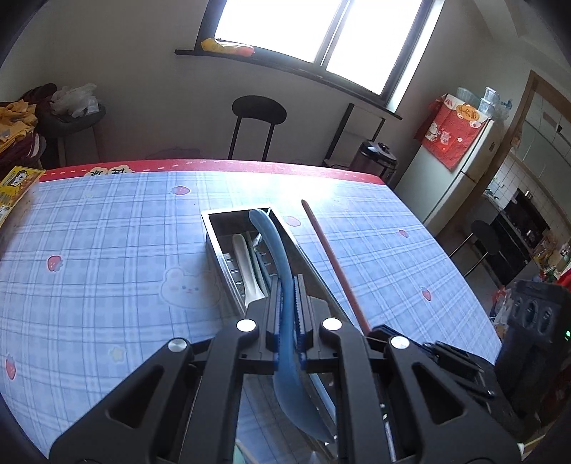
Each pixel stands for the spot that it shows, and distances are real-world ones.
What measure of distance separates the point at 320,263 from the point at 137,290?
0.23 metres

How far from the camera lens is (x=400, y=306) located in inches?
11.21

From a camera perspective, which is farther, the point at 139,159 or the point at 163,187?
the point at 139,159

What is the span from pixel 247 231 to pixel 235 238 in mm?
34

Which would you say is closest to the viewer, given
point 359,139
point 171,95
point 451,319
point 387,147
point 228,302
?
point 228,302

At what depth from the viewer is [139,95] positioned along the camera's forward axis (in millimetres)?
700

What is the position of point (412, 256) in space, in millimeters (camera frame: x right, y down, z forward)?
(254, 54, 388)

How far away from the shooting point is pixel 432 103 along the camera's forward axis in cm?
128.5

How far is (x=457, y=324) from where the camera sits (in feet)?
0.94

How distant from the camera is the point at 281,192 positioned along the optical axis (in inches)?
15.39

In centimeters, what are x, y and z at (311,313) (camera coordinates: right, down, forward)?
(1.1, 3.6, 8.9)

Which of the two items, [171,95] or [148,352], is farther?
[171,95]

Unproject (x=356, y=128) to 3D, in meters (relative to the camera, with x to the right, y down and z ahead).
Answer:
(0.487, -0.689, 1.346)

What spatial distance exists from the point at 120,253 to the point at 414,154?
2135mm

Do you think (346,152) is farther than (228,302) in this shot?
Yes

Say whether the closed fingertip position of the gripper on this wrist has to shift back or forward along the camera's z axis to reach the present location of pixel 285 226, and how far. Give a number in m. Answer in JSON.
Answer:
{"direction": "forward", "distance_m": 0.137}

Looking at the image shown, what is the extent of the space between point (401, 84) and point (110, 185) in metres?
1.84

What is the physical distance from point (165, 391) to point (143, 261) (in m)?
0.21

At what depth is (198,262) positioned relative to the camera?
237 millimetres

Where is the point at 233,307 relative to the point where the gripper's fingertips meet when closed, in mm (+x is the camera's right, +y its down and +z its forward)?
(-53, 46, 82)

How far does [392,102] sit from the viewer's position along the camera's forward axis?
1347mm

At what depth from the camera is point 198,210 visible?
0.974ft

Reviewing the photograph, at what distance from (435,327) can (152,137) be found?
4.107 ft

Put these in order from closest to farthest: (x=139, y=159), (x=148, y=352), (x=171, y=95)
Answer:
(x=148, y=352), (x=171, y=95), (x=139, y=159)

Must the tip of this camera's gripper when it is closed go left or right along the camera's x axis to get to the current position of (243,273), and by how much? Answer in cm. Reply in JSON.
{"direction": "left", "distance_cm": 4.6}

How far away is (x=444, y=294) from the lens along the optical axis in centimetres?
33.6

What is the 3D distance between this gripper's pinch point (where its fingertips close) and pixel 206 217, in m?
0.14
